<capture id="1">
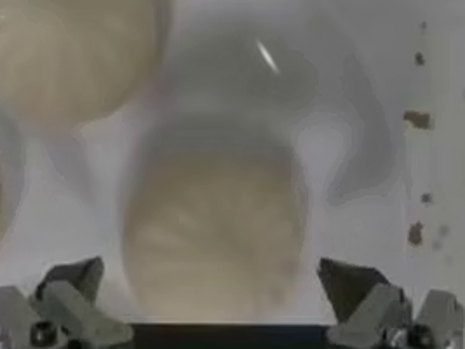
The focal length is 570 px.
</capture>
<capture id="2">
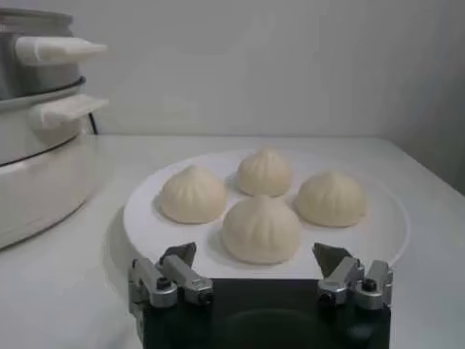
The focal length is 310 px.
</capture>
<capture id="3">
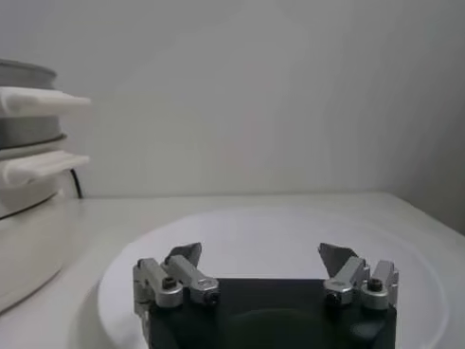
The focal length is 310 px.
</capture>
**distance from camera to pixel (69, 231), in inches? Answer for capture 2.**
Approximately 14.7 inches

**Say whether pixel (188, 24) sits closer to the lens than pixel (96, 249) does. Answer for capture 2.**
No

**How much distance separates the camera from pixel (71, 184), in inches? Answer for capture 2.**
Approximately 14.4 inches

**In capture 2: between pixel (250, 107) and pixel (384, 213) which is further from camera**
Pixel (250, 107)

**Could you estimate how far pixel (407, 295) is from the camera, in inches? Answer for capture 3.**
Approximately 10.7 inches

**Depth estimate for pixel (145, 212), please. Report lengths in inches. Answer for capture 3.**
Approximately 22.0 inches

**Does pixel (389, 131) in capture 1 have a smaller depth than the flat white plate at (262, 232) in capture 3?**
Yes

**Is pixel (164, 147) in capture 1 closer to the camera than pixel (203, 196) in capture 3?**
Yes

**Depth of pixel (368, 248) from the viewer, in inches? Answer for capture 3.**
Approximately 14.3 inches

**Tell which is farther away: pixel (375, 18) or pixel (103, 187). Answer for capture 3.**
Pixel (103, 187)

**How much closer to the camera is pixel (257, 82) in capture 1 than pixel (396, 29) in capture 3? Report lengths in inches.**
12.1 inches

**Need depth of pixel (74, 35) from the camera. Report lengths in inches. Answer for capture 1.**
Approximately 9.0 inches

